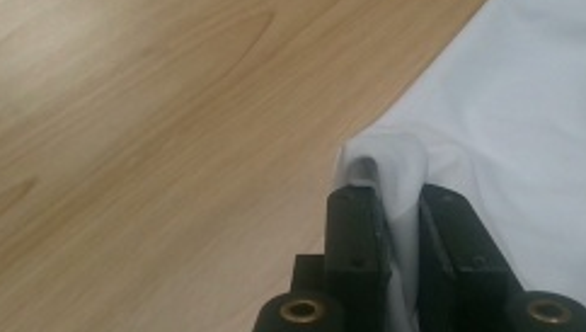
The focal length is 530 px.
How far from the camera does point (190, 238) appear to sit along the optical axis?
0.495 feet

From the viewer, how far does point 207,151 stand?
16.6cm

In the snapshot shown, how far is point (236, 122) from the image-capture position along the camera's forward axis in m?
0.17

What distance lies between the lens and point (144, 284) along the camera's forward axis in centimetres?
14.4

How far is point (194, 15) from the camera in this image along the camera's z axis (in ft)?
0.65

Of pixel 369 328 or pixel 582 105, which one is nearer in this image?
pixel 369 328

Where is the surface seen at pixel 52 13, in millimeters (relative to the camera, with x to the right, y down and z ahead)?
(-84, -53, 197)

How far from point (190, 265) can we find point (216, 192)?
0.93 inches

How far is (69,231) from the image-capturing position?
15.2 cm

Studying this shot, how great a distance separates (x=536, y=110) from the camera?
0.552 ft

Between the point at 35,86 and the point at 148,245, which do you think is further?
the point at 35,86

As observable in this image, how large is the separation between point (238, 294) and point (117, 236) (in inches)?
1.51

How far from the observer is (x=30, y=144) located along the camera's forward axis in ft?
0.55

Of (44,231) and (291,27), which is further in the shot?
(291,27)

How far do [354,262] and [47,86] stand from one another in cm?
14.2

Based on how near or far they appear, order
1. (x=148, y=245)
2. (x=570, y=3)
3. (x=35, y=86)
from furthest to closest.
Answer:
1. (x=570, y=3)
2. (x=35, y=86)
3. (x=148, y=245)

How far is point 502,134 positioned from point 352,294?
109mm

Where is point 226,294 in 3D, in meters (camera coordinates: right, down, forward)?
(-0.018, 0.035, 0.142)

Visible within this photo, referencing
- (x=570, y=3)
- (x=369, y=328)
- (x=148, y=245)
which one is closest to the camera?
(x=369, y=328)

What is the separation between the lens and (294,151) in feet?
0.55

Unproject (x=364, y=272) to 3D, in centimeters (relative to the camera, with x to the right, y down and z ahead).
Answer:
(1.0, 1.5, 7.2)

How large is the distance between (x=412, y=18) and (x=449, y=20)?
0.046ft

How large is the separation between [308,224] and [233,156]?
0.107 feet
